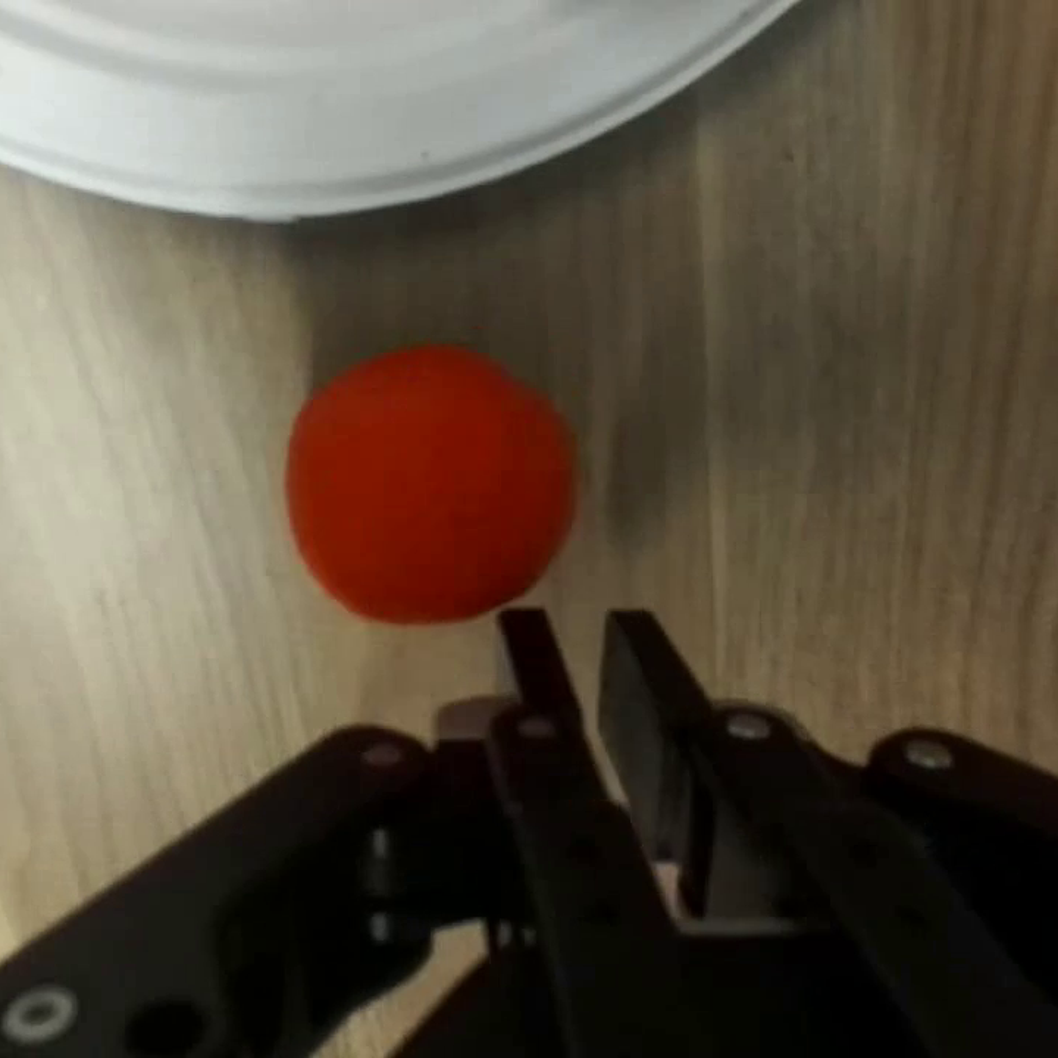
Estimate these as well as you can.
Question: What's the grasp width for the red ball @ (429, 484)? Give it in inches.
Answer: 1.6 inches

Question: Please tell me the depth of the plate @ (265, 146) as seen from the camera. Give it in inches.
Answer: 5.9 inches

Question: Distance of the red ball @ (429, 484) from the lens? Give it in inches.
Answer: 5.7 inches

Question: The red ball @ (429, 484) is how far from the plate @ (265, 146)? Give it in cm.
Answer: 5.3 centimetres

